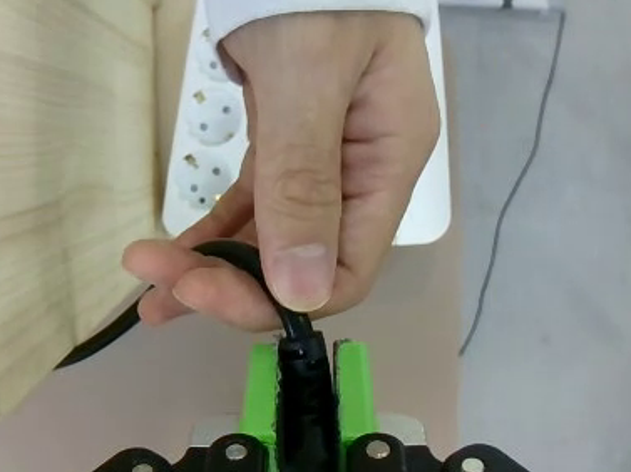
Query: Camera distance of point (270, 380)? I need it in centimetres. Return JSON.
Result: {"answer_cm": 12.6}
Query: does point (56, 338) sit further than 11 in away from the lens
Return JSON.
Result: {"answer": false}
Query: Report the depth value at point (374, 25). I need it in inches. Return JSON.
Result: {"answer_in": 6.6}
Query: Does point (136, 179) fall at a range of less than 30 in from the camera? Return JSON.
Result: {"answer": true}
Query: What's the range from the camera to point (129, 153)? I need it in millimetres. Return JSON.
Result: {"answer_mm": 335}
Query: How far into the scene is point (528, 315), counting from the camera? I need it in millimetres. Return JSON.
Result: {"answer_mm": 1458}
